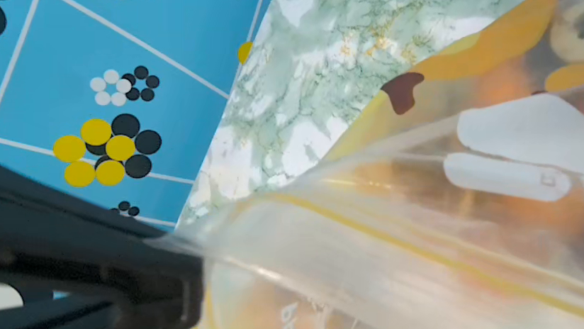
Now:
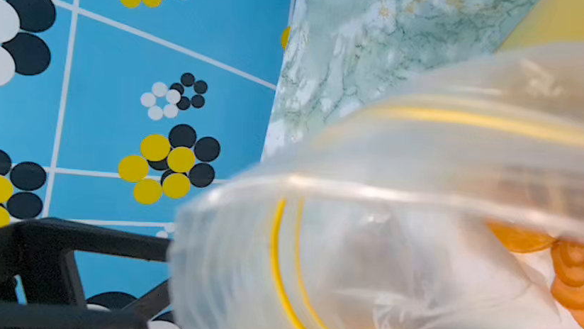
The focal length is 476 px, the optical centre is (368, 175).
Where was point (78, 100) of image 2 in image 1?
[26, 72]
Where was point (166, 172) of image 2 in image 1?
[102, 158]
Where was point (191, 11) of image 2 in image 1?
[156, 9]
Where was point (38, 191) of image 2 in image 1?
out of view
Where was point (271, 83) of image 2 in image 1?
[224, 91]
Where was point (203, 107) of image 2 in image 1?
[151, 101]
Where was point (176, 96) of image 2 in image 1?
[127, 86]
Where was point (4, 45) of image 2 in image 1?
out of view
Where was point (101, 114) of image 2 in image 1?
[48, 90]
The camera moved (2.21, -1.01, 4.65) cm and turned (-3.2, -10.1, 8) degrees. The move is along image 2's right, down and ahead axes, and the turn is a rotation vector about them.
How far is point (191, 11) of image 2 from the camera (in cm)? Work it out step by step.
Same point in image 1: (156, 9)
Lens distortion: small, but non-square pixels can throw off triangulation
Depth ≈ 46.0 cm
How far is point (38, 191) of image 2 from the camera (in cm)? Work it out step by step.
Same point in image 1: out of view, so can't triangulate
Depth ≈ 45.4 cm
